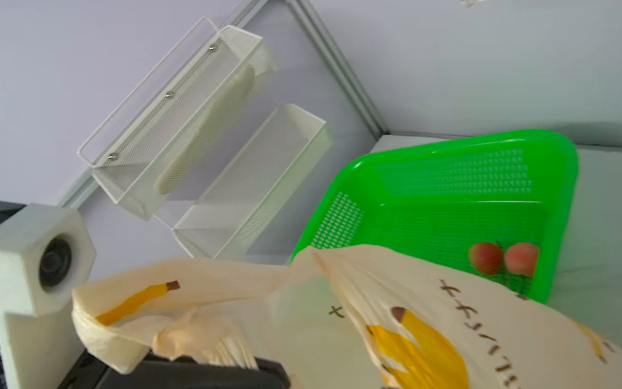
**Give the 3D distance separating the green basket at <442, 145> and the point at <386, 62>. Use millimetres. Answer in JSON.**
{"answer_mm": 242}

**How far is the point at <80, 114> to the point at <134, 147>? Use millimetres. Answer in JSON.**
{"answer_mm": 95}

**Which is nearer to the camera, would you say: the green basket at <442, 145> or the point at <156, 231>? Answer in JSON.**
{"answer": "green basket at <442, 145>"}

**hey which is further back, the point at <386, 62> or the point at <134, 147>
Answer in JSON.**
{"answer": "point at <386, 62>"}

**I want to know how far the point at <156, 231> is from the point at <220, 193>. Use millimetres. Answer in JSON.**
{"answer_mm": 138}

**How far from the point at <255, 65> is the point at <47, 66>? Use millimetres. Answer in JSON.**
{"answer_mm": 329}

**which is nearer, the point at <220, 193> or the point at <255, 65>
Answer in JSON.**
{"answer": "point at <255, 65>"}

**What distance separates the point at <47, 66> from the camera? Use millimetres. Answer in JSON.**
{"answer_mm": 544}

